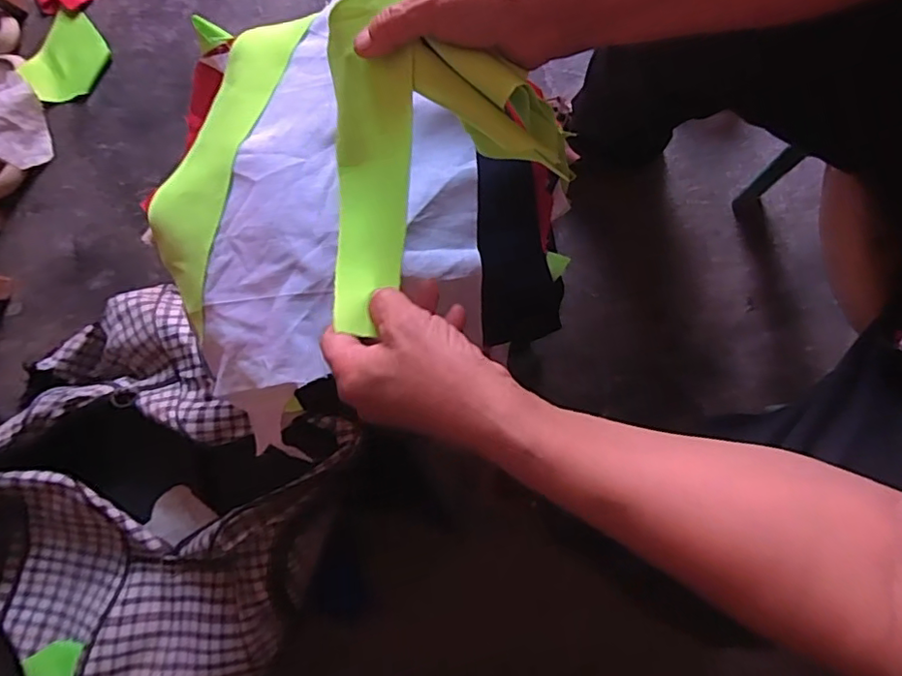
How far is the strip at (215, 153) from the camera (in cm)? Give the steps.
Edges: (312, 14), (198, 333)
Physical size ≈ 28.1 cm
Size in pixels = √((312 - 198)² + (333 - 14)²) = 339 px
Focal length ≈ 570 px
Distance = focal length · physical size / size in pixels = 570 · 28.1 / 339 = 47.2 cm
